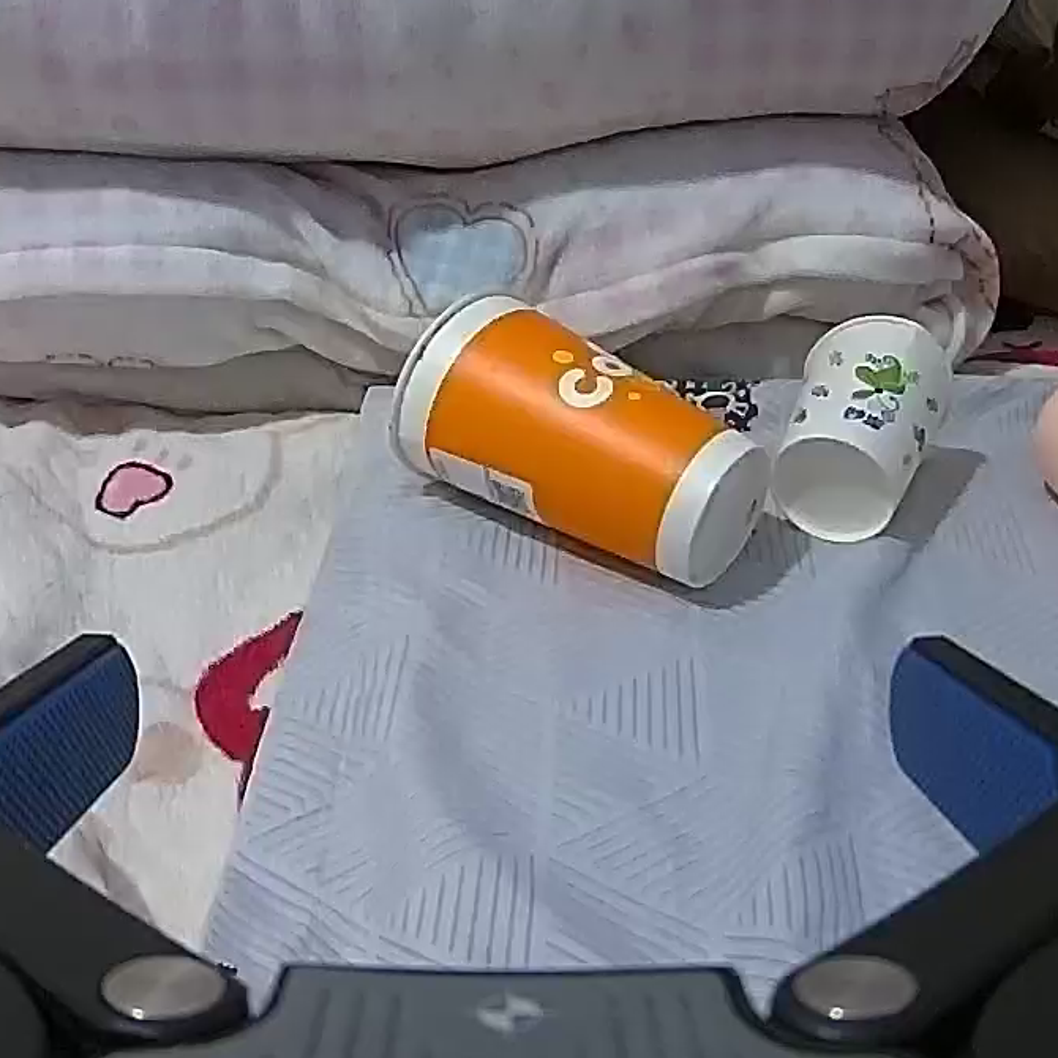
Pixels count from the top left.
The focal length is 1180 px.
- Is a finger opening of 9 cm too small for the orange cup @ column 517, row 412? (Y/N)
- N
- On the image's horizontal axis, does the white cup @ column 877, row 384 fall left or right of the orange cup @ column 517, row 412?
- right
